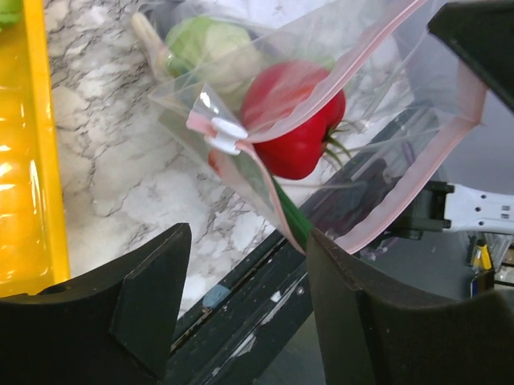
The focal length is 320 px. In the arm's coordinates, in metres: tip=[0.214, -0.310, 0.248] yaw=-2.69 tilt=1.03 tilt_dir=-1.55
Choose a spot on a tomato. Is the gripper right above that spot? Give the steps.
Tomato: pixel (293, 158)
Where the gripper would land: (130, 217)
Gap right in the picture ~ 0.056 m
Gap up in the picture ~ 0.045 m
Picture right, in the arm's axes = (cos(yaw), sin(yaw)) = (cos(-2.69), sin(-2.69)) = (-0.900, -0.436)
Picture up, in the arm's axes = (-sin(yaw), cos(yaw)) = (0.436, -0.900)
Move = gap right * picture right + gap up * picture up = 0.056 * (-0.900, -0.436) + 0.045 * (0.436, -0.900) = (-0.031, -0.065) m
New position = tip + move = (0.214, -0.310) + (-0.031, -0.065) = (0.183, -0.375) m
Length of the move = sqrt((-0.031)**2 + (-0.065)**2) = 0.072 m
Lined up (within 0.02 m)? 0.072 >= 0.02, so no
